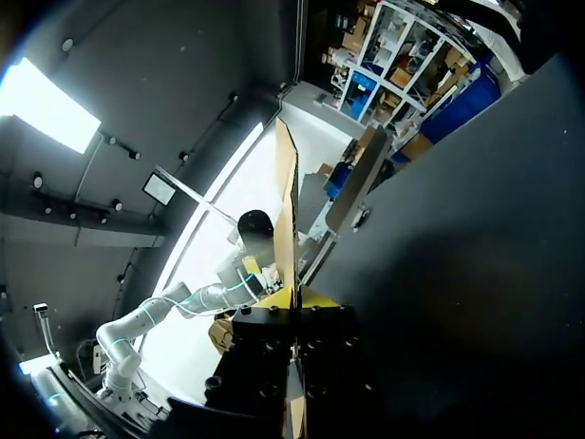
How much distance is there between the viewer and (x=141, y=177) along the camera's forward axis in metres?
2.414

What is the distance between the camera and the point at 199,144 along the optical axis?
3.301 m

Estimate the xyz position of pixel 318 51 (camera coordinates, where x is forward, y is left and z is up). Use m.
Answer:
(2.696, -0.457, 3.076)

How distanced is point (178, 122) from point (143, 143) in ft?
2.180

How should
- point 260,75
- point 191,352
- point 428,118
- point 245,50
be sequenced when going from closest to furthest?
point 428,118 < point 245,50 < point 191,352 < point 260,75

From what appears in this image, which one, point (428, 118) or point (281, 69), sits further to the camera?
point (281, 69)

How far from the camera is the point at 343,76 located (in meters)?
2.414

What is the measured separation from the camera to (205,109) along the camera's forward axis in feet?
9.293

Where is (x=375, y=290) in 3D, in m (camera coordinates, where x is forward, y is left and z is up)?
(0.298, -0.137, -0.118)

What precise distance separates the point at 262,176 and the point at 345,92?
2.052 meters

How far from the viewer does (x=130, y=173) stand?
7.093ft

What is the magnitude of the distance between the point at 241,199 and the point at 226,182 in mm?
440

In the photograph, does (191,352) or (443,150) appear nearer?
(443,150)

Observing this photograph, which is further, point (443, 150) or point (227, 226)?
point (227, 226)

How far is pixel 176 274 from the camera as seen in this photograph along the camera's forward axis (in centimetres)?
333.6

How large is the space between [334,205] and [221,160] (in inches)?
97.97

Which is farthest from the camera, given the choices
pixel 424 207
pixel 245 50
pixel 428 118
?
pixel 245 50

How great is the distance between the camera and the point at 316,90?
342.2cm

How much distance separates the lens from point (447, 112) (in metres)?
1.421

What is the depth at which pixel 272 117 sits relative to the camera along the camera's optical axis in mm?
3588

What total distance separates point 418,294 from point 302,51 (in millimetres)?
4070

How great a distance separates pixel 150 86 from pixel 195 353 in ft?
14.265

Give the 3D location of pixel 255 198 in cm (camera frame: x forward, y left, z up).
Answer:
(348.5, 64.6, 37.6)
